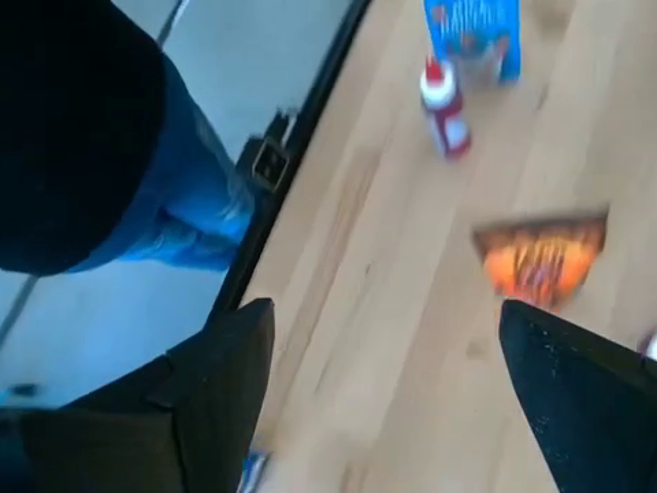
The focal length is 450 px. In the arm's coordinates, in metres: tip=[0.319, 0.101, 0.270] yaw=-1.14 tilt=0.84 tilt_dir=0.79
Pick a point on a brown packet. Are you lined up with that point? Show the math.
Brown packet: pixel (538, 252)
Spot straight below the gripper: (492, 399)
Error right in the picture ≈ 0.046 m
Error up in the picture ≈ 0.083 m
Picture right, in the arm's axes = (cos(yaw), sin(yaw)) = (cos(-1.14), sin(-1.14)) = (0.418, -0.909)
Picture up, in the arm's axes = (-sin(yaw), cos(yaw)) = (0.909, 0.418)
Move = error right × picture right + error up × picture up = 0.046 × (0.418, -0.909) + 0.083 × (0.909, 0.418) = (0.095, -0.007) m
Target = tip + move = (0.319, 0.101) + (0.095, -0.007) = (0.414, 0.094) m
Distance to move = √(0.095² + (-0.007)²) = 0.095 m
Lined up (within 0.02 m)? 0.095 ≥ 0.02, so no
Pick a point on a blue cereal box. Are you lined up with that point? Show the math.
Blue cereal box: pixel (471, 25)
Spot straight below the gripper: (492, 399)
Error right in the picture ≈ 0.026 m (measured parallel to the ground, though from here the point appears left of the landing spot)
Error up in the picture ≈ 0.301 m
Picture right, in the arm's axes = (cos(yaw), sin(yaw)) = (cos(-1.14), sin(-1.14)) = (0.418, -0.909)
Picture up, in the arm's axes = (-sin(yaw), cos(yaw)) = (0.909, 0.418)
Move = error right × picture right + error up × picture up = 0.026 × (0.418, -0.909) + 0.301 × (0.909, 0.418) = (0.284, 0.102) m
Target = tip + move = (0.319, 0.101) + (0.284, 0.102) = (0.603, 0.203) m
Distance to move = √(0.284² + 0.102²) = 0.302 m
Lined up (within 0.02 m)? 0.302 ≥ 0.02, so no
